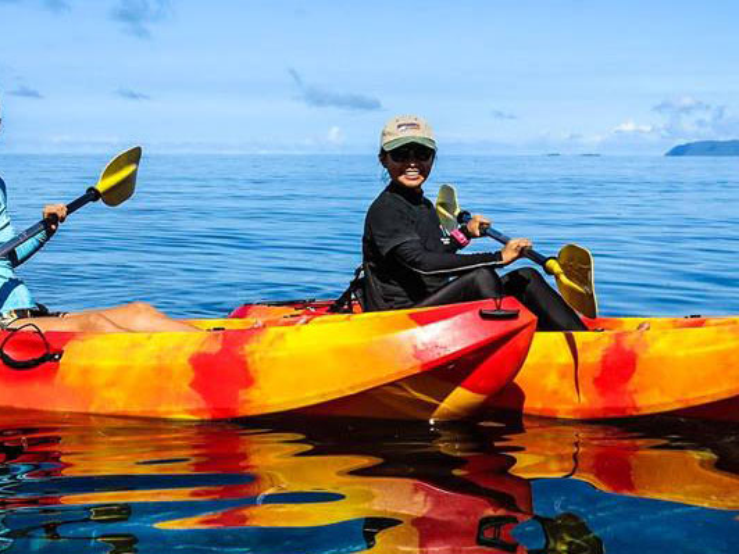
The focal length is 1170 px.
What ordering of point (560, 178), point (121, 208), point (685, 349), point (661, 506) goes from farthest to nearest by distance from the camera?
point (560, 178)
point (121, 208)
point (685, 349)
point (661, 506)

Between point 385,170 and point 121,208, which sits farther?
point 121,208

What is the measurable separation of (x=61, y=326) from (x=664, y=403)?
3389 millimetres

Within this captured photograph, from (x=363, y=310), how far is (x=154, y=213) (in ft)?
66.3

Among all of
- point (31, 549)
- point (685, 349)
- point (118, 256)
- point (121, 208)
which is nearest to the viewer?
point (31, 549)

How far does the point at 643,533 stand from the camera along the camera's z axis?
440 cm

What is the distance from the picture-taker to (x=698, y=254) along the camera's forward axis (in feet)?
54.9

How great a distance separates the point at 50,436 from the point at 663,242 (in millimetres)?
14498

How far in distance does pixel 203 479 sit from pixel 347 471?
0.66 metres

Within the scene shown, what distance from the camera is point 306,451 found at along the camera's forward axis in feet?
18.4

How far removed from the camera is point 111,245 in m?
18.6

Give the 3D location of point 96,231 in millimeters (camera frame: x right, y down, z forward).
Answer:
(-5095, -856, 21581)

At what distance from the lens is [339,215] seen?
26.1 meters

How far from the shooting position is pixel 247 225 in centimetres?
2248

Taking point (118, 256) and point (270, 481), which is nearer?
point (270, 481)

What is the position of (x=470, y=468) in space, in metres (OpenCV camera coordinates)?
(0.46, 0.87, 5.34)

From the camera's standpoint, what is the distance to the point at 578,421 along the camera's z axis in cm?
635

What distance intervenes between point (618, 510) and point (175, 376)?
2608 mm

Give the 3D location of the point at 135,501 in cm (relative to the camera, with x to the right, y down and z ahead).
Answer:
(-94, 91, 467)

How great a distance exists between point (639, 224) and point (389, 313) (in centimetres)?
1806

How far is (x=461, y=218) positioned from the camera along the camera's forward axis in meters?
8.09

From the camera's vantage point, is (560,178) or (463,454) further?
(560,178)

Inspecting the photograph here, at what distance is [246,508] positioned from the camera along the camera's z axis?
181 inches
